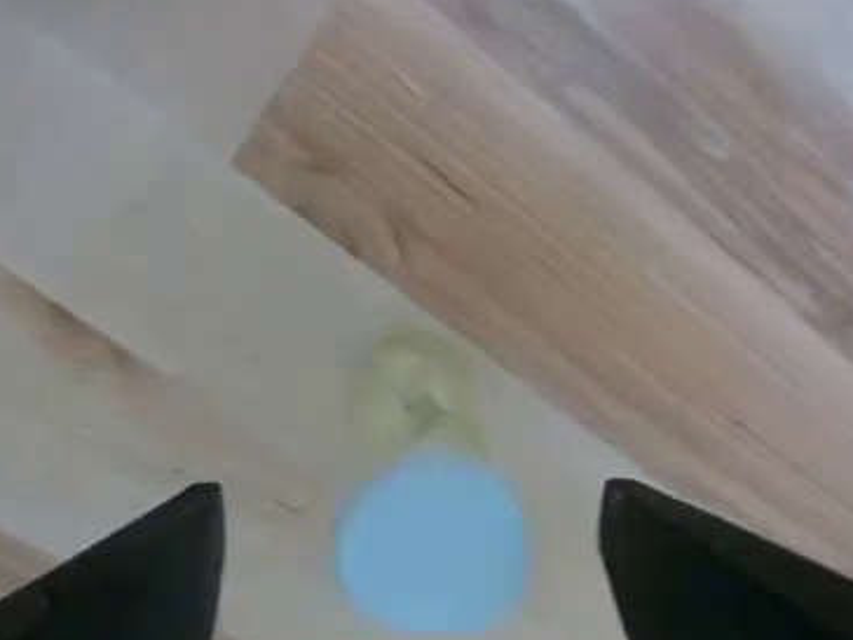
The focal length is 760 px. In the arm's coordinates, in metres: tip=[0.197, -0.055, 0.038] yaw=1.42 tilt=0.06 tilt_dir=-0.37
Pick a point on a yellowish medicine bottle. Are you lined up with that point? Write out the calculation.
Yellowish medicine bottle: at (434, 540)
Where the gripper would land: (412, 517)
Gap right in the picture ≈ 0.002 m
Gap up in the picture ≈ 0.002 m
Picture right, in the arm's axes = (cos(yaw), sin(yaw)) = (cos(1.42), sin(1.42)) = (0.150, 0.989)
Picture up, in the arm's axes = (-sin(yaw), cos(yaw)) = (-0.989, 0.150)
Move = gap right × picture right + gap up × picture up = 0.002 × (0.150, 0.989) + 0.002 × (-0.989, 0.150) = (-0.002, 0.002) m
Target = tip + move = (0.197, -0.055) + (-0.002, 0.002) = (0.195, -0.053) m
Distance to move = √((-0.002)² + 0.002²) = 0.003 m
Lined up (within 0.02 m)? 0.003 < 0.02, so yes
